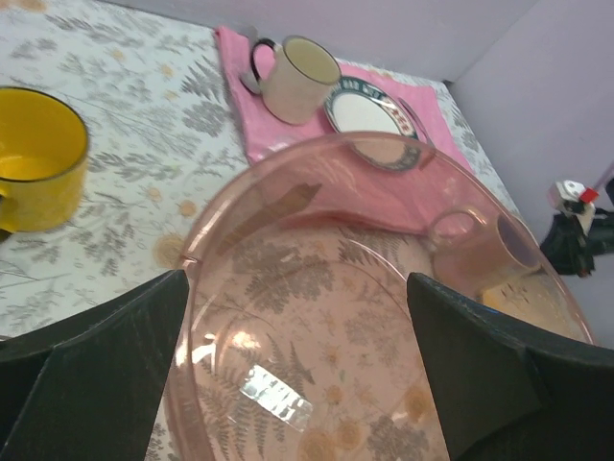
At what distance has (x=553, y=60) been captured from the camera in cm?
75.7

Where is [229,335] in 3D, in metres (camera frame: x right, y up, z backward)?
(-0.068, -0.099, -0.366)

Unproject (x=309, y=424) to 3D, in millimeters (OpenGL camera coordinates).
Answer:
(10, -184, -363)

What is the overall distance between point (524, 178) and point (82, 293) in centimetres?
85.6

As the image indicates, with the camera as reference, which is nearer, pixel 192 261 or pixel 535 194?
pixel 192 261

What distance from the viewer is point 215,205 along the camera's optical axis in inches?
9.42

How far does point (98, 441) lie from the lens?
85 millimetres

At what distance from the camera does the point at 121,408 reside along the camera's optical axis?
3.78 inches

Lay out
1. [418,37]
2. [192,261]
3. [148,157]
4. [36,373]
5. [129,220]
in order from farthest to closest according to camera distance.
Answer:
1. [418,37]
2. [148,157]
3. [129,220]
4. [192,261]
5. [36,373]

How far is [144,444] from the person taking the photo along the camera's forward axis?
11.0 cm

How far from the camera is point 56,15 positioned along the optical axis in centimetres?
44.4

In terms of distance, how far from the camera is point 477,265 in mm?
501

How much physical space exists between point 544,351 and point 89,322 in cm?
9.9

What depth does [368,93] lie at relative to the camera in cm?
67.8

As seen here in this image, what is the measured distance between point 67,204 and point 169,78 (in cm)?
24.6

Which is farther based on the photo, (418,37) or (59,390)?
(418,37)

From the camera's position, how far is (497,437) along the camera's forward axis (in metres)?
0.082

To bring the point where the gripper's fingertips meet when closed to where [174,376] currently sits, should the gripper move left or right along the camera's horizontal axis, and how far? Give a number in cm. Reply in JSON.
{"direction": "left", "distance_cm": 6.1}

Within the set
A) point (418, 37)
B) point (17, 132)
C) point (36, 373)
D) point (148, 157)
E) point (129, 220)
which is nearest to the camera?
point (36, 373)

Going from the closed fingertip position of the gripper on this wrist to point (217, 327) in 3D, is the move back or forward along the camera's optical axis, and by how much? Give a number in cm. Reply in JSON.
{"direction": "forward", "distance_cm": 21.4}

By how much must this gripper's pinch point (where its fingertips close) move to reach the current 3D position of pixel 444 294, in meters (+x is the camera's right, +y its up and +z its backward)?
(0.046, 0.000, 0.035)

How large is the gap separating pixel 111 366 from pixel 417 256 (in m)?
0.517

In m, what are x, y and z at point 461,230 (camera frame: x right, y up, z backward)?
(0.229, 0.006, -0.528)

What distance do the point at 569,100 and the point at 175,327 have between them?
0.888m

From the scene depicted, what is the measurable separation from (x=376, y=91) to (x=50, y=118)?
53.8 cm

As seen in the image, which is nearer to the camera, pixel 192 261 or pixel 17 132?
pixel 192 261

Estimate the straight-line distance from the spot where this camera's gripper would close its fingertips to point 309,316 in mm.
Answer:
280
